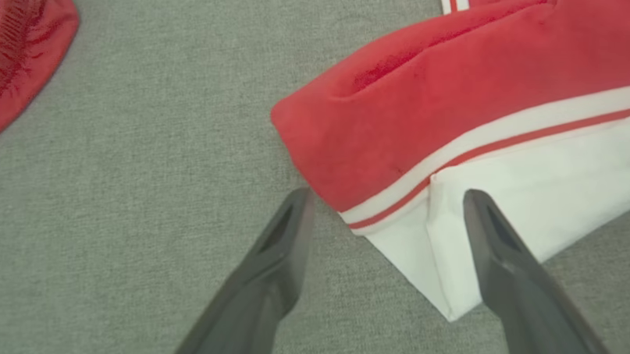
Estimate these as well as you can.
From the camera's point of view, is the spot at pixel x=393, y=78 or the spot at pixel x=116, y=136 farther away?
the spot at pixel x=116, y=136
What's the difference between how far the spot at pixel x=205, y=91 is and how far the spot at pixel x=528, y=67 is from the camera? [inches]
around 2.6 inches
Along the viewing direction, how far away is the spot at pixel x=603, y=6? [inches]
around 5.5 inches
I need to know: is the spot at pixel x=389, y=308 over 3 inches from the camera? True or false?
true
